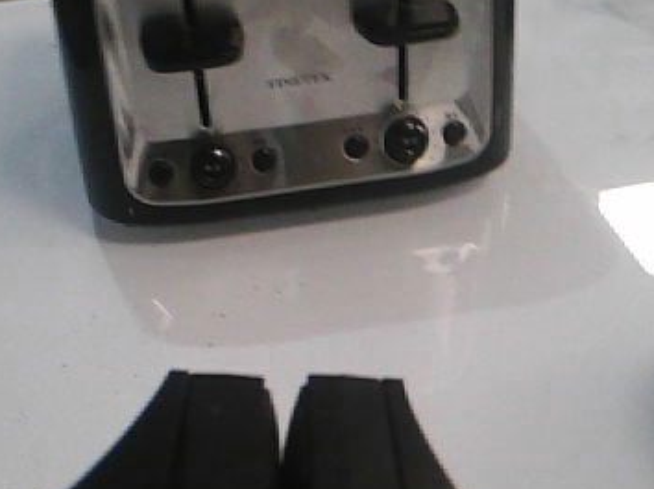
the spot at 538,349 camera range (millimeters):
458
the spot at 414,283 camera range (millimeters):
504
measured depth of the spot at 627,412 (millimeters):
424
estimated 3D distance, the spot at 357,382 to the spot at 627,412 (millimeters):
341
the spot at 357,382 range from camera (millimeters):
116
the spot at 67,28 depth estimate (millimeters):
469
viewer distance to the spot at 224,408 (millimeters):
107
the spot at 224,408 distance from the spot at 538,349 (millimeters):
371
